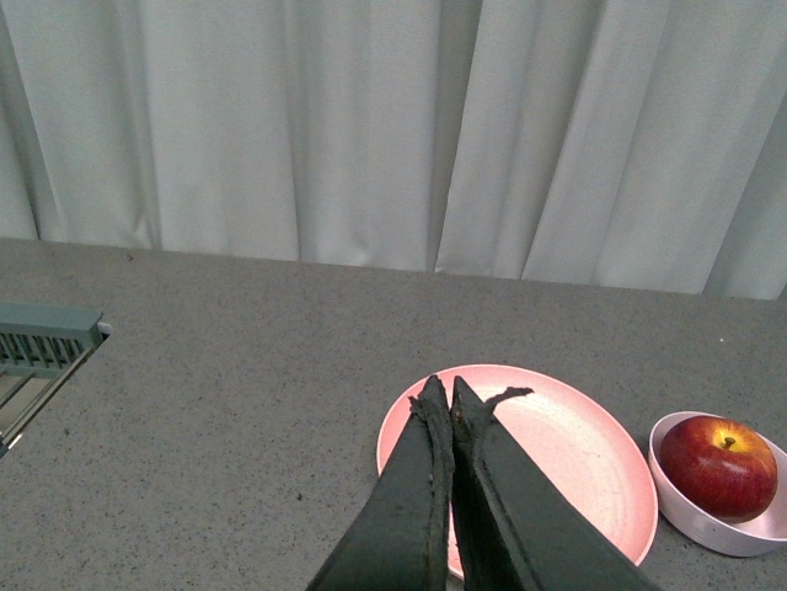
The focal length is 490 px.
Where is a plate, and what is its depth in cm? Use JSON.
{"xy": [585, 452], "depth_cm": 44.0}
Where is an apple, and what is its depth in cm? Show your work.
Pixel: (715, 458)
Opposite edges: (688, 498), (754, 432)
Apparent span = √((754 − 688)² + (498 − 432)²) = 93 px
Physical span ≈ 7.6 cm
Depth = focal length × physical span / apparent span = 490 × 7.6 / 93 = 40.0 cm
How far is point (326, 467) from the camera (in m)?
0.421
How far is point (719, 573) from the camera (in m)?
0.367
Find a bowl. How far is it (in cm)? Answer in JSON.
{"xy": [758, 536], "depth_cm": 34.6}
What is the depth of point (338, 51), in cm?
56.6
